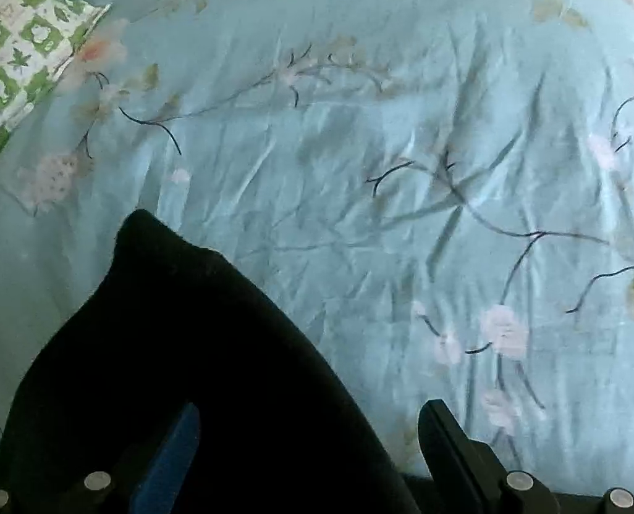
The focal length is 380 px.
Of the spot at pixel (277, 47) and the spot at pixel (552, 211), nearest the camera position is the spot at pixel (552, 211).
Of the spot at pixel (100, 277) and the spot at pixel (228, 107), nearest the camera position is the spot at pixel (100, 277).
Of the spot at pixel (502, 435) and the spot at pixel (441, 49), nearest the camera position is the spot at pixel (502, 435).
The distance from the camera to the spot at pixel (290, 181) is 22 centimeters.
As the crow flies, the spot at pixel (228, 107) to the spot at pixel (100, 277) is 14 centimeters.
